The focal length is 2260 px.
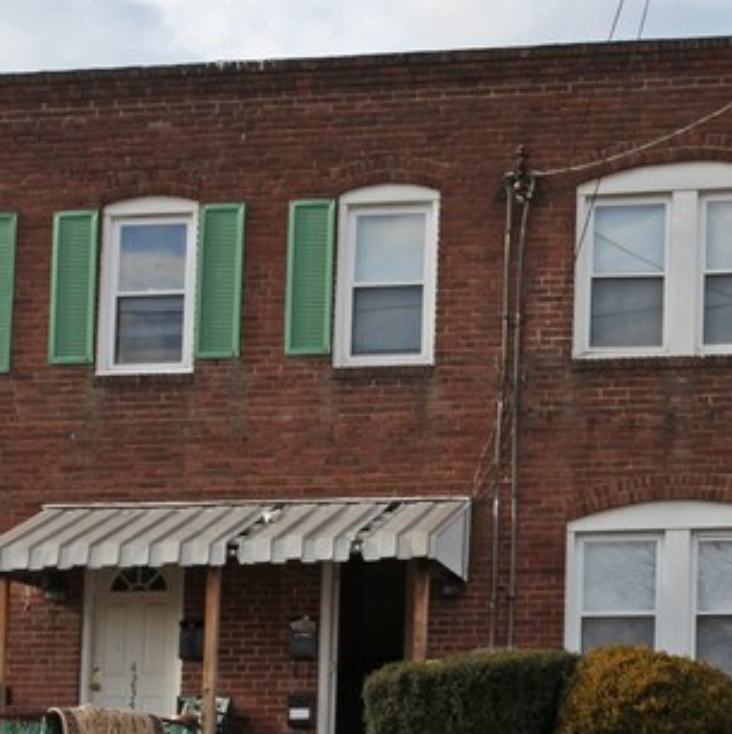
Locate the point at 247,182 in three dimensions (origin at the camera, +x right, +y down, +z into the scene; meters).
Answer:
(-1.04, -1.63, 20.31)

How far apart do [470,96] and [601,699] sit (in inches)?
224

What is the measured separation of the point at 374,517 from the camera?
18.9 m

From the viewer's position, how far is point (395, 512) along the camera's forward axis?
18961mm

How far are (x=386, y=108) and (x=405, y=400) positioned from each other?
258 cm

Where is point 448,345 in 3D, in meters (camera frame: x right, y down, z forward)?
(0.71, -0.19, 19.57)

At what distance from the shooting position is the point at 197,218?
20428mm

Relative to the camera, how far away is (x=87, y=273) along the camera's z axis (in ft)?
67.4

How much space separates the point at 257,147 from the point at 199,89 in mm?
748

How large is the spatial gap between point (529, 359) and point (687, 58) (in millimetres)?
2906

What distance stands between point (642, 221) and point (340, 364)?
2910 millimetres

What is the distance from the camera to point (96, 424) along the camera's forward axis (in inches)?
803

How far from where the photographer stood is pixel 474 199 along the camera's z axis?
64.6ft

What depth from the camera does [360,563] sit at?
20390mm

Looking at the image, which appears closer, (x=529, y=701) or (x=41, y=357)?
(x=529, y=701)

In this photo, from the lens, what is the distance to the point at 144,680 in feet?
66.2

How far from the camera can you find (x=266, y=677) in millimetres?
19693

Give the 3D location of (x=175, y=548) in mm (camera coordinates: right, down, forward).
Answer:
(-1558, 1496, 18706)

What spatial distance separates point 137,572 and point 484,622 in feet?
10.9
